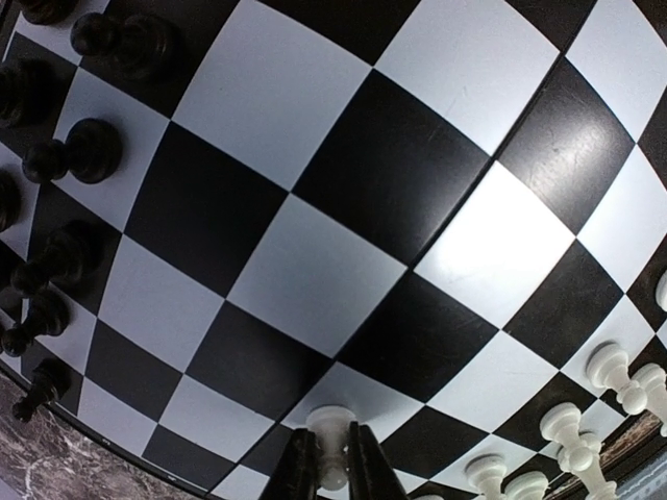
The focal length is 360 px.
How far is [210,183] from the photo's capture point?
0.248 feet

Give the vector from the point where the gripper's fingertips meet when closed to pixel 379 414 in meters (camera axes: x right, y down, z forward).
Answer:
(0.014, -0.006, 0.006)

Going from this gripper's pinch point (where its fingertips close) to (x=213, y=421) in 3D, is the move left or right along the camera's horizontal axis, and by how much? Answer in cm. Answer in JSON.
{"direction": "left", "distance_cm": 3.9}

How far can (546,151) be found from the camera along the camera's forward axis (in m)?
0.069

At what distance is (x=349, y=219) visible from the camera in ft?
0.253

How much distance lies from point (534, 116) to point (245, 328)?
8.6 cm

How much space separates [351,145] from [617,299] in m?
0.091

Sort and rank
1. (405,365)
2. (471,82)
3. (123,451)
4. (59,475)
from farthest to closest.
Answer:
(59,475)
(123,451)
(405,365)
(471,82)

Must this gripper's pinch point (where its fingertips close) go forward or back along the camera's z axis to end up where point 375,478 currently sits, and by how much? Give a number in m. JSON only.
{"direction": "back", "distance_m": 0.028}

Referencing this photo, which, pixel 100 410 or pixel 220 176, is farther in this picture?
pixel 100 410

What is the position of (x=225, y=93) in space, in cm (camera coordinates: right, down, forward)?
(-2.1, -3.3, 6.8)

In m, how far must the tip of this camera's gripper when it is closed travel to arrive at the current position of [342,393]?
0.015

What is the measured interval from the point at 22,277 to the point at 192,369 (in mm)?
54

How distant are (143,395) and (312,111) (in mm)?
101

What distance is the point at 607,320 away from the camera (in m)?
0.084

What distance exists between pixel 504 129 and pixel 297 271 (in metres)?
0.057

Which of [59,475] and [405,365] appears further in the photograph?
[59,475]

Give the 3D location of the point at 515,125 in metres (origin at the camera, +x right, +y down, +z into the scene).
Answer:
(0.042, -0.028, 0.068)

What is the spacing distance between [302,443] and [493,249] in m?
0.066

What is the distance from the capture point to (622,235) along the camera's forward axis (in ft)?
0.245

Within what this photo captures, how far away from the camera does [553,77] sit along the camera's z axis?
0.063 meters

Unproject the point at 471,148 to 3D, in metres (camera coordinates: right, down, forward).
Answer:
(0.032, -0.022, 0.070)

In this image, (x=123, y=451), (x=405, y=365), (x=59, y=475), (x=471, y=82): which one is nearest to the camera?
(x=471, y=82)

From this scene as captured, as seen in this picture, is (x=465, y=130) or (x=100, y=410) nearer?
(x=465, y=130)

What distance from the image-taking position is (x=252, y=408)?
10.0 centimetres

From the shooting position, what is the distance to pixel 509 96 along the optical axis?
0.065 meters

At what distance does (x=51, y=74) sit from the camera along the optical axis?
0.216 ft
